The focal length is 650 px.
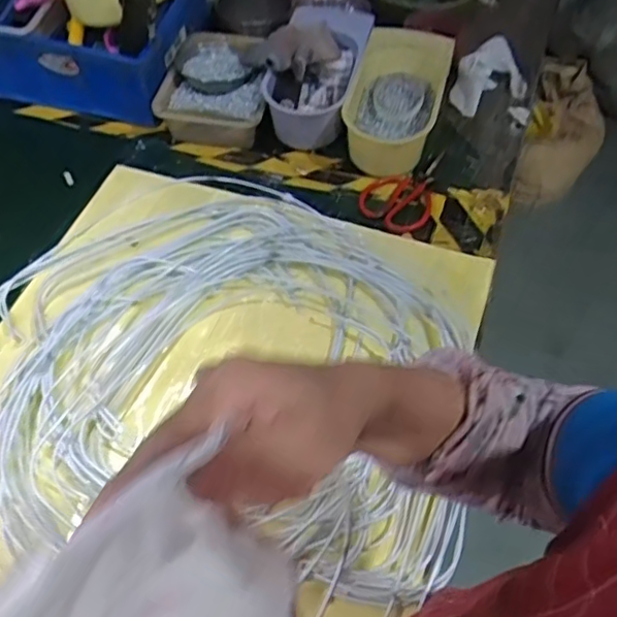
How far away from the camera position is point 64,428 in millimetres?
754

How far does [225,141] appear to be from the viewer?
3.466 ft

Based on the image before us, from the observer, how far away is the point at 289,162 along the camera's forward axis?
3.452 feet

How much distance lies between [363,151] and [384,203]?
87mm

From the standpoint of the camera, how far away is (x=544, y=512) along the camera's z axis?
1.332 feet

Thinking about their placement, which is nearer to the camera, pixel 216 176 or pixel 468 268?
pixel 468 268

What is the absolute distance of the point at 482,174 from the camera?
3.293 feet

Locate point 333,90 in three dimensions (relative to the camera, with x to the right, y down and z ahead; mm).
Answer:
(43, -370, 1096)

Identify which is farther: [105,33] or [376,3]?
[376,3]

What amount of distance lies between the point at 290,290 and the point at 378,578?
1.268 ft

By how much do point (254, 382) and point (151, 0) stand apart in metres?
0.872

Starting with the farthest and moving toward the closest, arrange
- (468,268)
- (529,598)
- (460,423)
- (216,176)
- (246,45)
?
(246,45)
(216,176)
(468,268)
(460,423)
(529,598)

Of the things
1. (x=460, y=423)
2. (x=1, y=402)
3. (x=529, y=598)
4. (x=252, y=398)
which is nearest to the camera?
(x=252, y=398)

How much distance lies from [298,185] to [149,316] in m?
0.322

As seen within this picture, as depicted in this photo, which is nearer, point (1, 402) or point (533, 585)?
point (533, 585)

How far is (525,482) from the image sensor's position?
39.9cm

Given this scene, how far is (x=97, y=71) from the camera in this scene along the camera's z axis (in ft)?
3.530

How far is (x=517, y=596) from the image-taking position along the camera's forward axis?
1.123ft

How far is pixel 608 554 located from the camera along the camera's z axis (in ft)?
0.947

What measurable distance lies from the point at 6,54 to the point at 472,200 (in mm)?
789

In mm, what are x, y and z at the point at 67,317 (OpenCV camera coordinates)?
(-321, 12, 860)

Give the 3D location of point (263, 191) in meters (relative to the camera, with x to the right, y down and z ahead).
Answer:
(-0.070, -0.182, 1.004)

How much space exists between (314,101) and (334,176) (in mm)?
165
